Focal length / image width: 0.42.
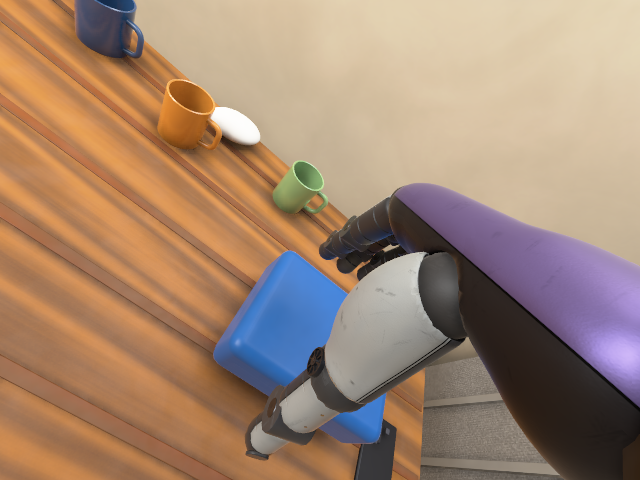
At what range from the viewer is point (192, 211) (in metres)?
0.53

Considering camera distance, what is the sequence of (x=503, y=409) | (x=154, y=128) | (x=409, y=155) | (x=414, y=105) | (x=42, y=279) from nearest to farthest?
(x=42, y=279) < (x=154, y=128) < (x=414, y=105) < (x=409, y=155) < (x=503, y=409)

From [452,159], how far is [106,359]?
953 millimetres

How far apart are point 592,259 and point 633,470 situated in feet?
0.17

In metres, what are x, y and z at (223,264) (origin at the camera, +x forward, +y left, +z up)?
(0.507, 0.174, -0.044)

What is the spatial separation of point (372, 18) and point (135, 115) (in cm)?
62.0

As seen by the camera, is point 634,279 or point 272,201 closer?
point 634,279

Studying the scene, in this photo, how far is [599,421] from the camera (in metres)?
0.07

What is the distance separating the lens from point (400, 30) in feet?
2.37

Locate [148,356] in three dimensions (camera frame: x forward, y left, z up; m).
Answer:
(0.382, 0.233, -0.158)

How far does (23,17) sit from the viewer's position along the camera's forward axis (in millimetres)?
512

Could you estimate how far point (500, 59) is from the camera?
69.8cm

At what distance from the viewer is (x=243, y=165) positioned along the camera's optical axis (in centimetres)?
66.3

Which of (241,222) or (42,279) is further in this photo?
(241,222)

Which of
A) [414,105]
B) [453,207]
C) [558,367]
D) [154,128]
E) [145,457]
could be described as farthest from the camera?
[414,105]

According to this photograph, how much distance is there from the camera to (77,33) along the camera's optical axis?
1.807 ft

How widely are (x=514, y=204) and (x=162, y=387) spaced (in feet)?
3.42

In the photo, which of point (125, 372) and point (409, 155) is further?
point (409, 155)

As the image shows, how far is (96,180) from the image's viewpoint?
0.45 meters

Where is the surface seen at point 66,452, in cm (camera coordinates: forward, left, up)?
(30.1, 27.1, -22.7)

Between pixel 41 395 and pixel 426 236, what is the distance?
1.406 feet

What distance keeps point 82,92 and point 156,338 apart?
1.531 ft

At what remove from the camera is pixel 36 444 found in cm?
29.1
